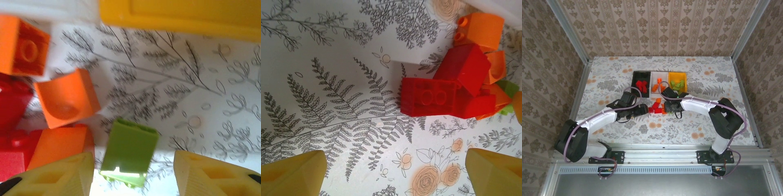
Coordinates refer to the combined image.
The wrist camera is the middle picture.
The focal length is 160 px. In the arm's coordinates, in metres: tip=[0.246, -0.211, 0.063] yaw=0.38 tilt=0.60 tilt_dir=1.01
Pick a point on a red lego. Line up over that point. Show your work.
Red lego: at (430, 98)
Spot straight below the gripper: (367, 132)
Gap right in the image: about 0.048 m
Gap up in the image: about 0.029 m
Image right, in the arm's axes = (cos(yaw), sin(yaw)) = (cos(0.38), sin(0.38)) = (0.929, 0.371)
Image up, in the arm's axes = (-sin(yaw), cos(yaw)) = (-0.371, 0.929)
Move = gap right * image right + gap up * image up = 0.048 * (0.929, 0.371) + 0.029 * (-0.371, 0.929) = (0.034, 0.045) m
Goal = tip + move = (0.246, -0.211) + (0.034, 0.045) = (0.280, -0.166) m
Distance to move = sqrt(0.034^2 + 0.045^2) = 0.056 m
Lined up before moving (within 0.02 m)? 0.056 >= 0.02, so no
